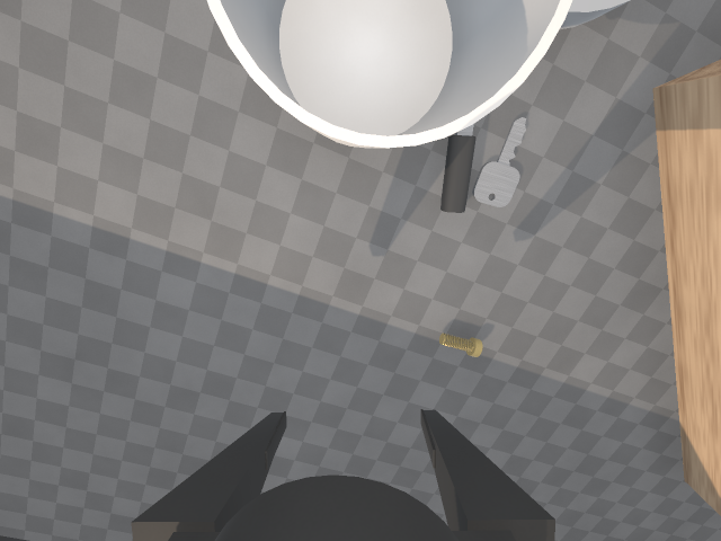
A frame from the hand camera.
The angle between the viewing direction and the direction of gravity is 21°.
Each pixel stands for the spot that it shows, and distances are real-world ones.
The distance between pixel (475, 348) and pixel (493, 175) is 110 millimeters.
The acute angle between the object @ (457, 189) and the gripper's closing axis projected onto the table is 86°.
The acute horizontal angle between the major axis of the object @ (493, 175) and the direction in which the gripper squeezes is 72°.
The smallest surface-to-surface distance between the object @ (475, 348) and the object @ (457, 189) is 82 millimeters.
